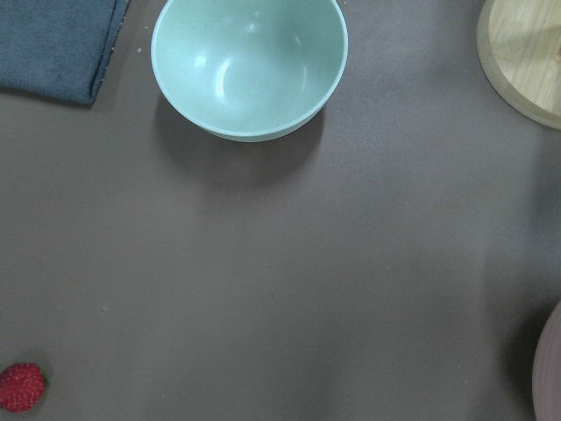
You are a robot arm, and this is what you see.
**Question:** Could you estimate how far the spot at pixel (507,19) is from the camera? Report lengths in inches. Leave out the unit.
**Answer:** 12.6

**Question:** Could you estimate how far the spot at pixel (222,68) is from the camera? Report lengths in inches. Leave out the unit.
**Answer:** 12.7

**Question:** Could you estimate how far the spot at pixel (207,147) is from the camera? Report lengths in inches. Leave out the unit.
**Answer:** 12.7

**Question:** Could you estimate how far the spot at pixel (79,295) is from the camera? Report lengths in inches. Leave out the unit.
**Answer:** 12.0

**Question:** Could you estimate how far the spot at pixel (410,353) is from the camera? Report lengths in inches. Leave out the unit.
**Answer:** 11.3

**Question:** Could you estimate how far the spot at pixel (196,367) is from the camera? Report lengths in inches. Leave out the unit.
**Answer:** 11.5

